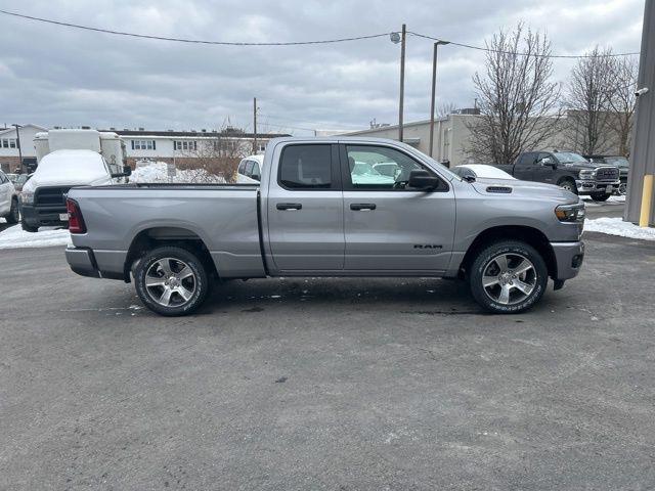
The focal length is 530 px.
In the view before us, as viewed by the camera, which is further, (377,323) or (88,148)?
(88,148)

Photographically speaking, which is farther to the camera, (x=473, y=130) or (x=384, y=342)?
(x=473, y=130)

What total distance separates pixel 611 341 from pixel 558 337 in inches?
17.9

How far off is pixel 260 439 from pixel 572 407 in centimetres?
211

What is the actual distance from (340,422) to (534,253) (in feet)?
10.3

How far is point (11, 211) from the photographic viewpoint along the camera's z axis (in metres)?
16.6

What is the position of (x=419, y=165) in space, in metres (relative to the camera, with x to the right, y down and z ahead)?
(0.97, -0.85, 5.60)

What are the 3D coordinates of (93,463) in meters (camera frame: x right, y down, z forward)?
(-1.34, 1.25, 3.02)

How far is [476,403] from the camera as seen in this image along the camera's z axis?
3666mm

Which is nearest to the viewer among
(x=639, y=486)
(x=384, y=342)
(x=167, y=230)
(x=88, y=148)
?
(x=639, y=486)

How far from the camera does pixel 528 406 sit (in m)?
3.61

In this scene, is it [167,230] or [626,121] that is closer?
[167,230]

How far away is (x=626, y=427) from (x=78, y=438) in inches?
136

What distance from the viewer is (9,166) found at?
7538cm

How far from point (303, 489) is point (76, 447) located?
1.46m

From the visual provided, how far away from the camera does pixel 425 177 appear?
534 centimetres

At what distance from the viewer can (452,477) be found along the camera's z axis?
2834 millimetres

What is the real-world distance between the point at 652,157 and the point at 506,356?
10116 mm

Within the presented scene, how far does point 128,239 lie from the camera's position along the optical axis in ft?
18.4

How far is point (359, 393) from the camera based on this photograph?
151 inches

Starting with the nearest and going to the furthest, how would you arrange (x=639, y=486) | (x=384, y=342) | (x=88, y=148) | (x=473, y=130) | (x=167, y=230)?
(x=639, y=486)
(x=384, y=342)
(x=167, y=230)
(x=88, y=148)
(x=473, y=130)

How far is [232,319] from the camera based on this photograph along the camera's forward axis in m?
5.65

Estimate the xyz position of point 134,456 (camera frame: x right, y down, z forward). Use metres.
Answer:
(-1.13, 1.24, 3.09)
